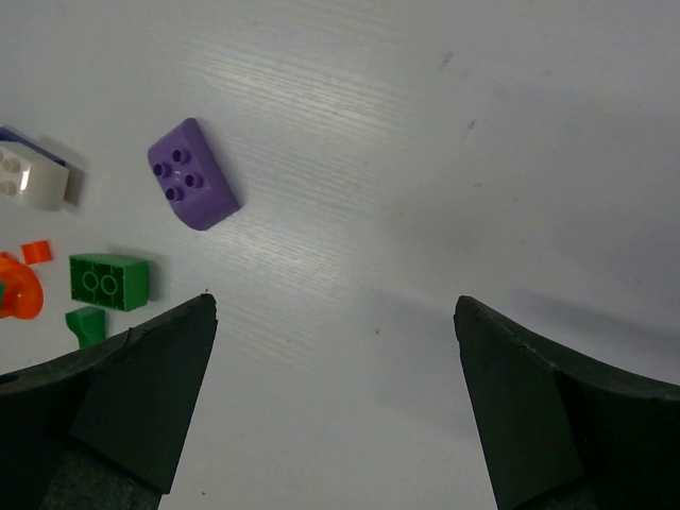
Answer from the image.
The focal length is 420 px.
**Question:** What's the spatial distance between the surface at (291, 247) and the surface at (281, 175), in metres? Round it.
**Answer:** 0.04 m.

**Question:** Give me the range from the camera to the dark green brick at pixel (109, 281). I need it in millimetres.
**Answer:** 278 mm.

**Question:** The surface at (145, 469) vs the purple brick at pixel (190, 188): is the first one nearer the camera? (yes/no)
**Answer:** Yes.

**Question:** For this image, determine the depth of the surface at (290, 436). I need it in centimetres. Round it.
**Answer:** 28 cm.

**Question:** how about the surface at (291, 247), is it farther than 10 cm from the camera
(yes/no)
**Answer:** Yes.

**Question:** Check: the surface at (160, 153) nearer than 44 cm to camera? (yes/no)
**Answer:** Yes.

